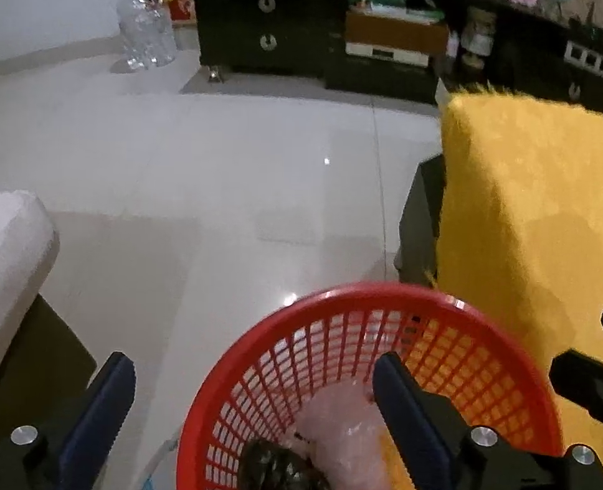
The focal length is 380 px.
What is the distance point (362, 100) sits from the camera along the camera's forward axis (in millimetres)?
1237

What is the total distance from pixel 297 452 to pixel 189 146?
0.941m

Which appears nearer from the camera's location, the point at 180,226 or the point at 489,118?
the point at 489,118

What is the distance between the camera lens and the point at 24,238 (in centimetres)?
25.8

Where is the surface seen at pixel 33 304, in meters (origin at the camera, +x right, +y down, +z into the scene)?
(-0.256, 0.056, 0.303)

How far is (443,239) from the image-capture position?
1.431 feet

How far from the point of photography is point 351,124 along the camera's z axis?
44.38 inches

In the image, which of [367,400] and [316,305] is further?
[367,400]

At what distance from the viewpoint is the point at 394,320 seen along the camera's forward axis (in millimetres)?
239

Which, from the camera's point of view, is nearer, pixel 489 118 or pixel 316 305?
pixel 316 305

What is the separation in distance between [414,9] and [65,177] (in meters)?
1.244

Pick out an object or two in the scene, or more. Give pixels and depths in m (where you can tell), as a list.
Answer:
- dark crumpled wrapper (289, 477): 0.222 m
- red mesh basket (377, 309)
- dark cabinet (314, 22): 1.118 m
- large clear bottle (146, 22)
- yellow cloth (564, 197): 0.332 m
- pale plastic bag (352, 427): 0.242 m

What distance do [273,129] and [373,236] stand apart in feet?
1.567

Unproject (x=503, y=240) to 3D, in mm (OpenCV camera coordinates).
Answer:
(175, -5, 301)

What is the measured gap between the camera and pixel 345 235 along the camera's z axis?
2.696ft

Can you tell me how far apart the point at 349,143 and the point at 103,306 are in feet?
2.505

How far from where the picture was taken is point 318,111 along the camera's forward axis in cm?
117.0

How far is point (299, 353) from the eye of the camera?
0.805ft
